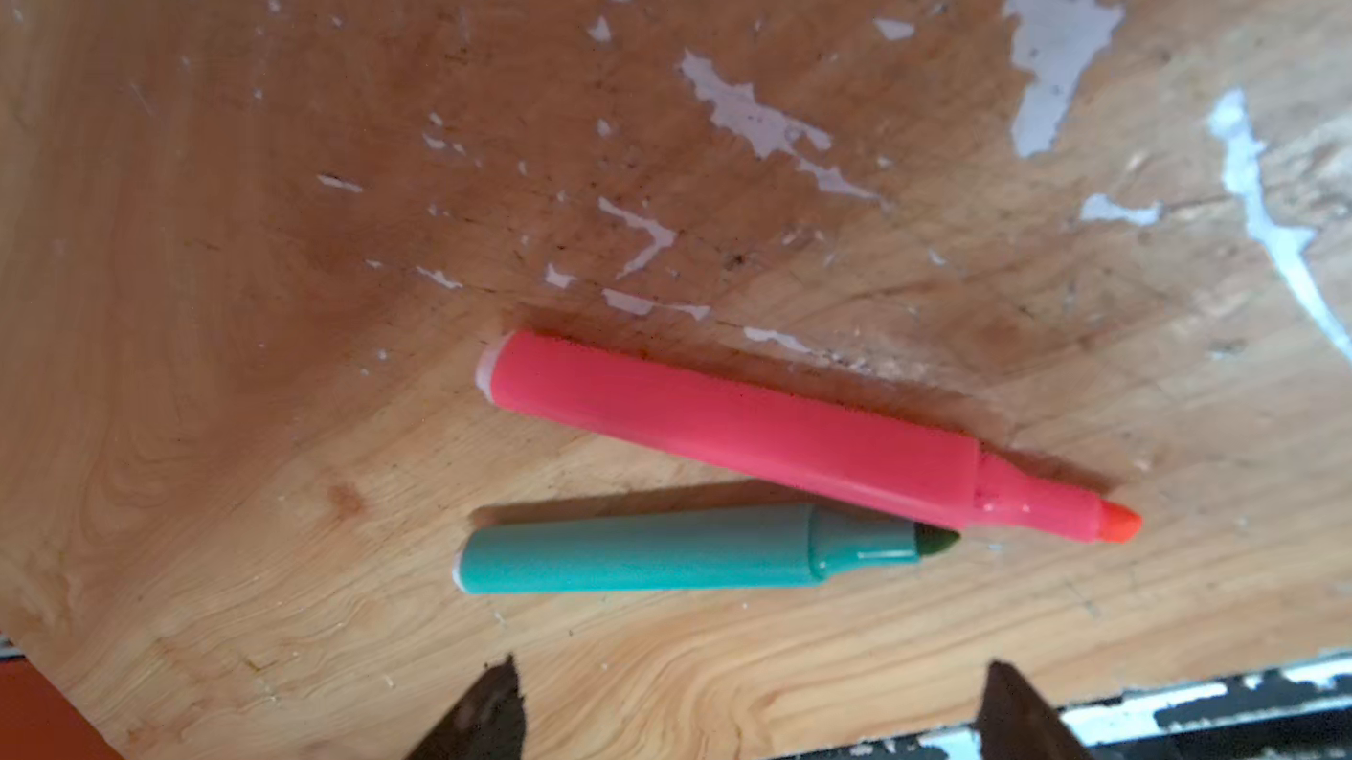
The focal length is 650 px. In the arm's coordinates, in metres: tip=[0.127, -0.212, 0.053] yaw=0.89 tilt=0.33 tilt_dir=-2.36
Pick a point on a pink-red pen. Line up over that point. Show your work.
Pink-red pen: at (764, 435)
Going straight down, the gripper lands at: (798, 531)
Gap right in the image: about -0.007 m
Gap up in the image: about 0.019 m
Image right, in the arm's axes = (cos(yaw), sin(yaw)) = (cos(0.89), sin(0.89)) = (0.629, 0.777)
Image up, in the arm's axes = (-sin(yaw), cos(yaw)) = (-0.777, 0.629)
Move = gap right * image right + gap up * image up = -0.007 * (0.629, 0.777) + 0.019 * (-0.777, 0.629) = (-0.019, 0.007) m
Target = tip + move = (0.127, -0.212) + (-0.019, 0.007) = (0.108, -0.205) m
Distance to move = sqrt((-0.019)^2 + 0.007^2) = 0.02025 m
Already lined up (within 0.02 m)? 0.02025 >= 0.02, so no
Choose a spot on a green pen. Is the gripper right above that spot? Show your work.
Green pen: at (664, 550)
Going straight down, the gripper lands at: (798, 531)
Gap right in the image: about -0.029 m
Gap up in the image: about -0.013 m
Image right, in the arm's axes = (cos(yaw), sin(yaw)) = (cos(0.89), sin(0.89)) = (0.629, 0.777)
Image up, in the arm's axes = (-sin(yaw), cos(yaw)) = (-0.777, 0.629)
Move = gap right * image right + gap up * image up = -0.029 * (0.629, 0.777) + (-0.013) * (-0.777, 0.629) = (-0.008, -0.031) m
Target = tip + move = (0.127, -0.212) + (-0.008, -0.031) = (0.119, -0.243) m
Distance to move = sqrt((-0.008)^2 + (-0.031)^2) = 0.032 m
Lined up (within 0.02 m)? 0.032 >= 0.02, so no
